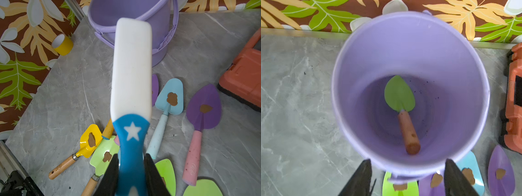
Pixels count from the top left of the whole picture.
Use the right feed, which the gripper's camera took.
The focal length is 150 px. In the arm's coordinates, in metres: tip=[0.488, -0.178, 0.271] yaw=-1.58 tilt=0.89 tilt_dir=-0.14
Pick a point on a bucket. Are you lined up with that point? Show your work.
Bucket: pixel (402, 42)
Going straight down, the gripper lands at: (396, 162)
Offset right in the picture ≈ 0.009 m
Offset up in the picture ≈ 0.174 m
Picture right, in the arm's axes = (cos(yaw), sin(yaw)) = (cos(-1.58), sin(-1.58)) = (-0.009, -1.000)
Picture up, in the arm's axes = (-sin(yaw), cos(yaw)) = (1.000, -0.009)
Move = offset right × picture right + offset up × picture up = 0.009 × (-0.009, -1.000) + 0.174 × (1.000, -0.009) = (0.174, -0.011) m
Goal = tip + move = (0.488, -0.178) + (0.174, -0.011) = (0.662, -0.189) m
Length of the move = √(0.174² + (-0.011)²) = 0.174 m
Lined up (within 0.02 m)? 0.174 ≥ 0.02, so no
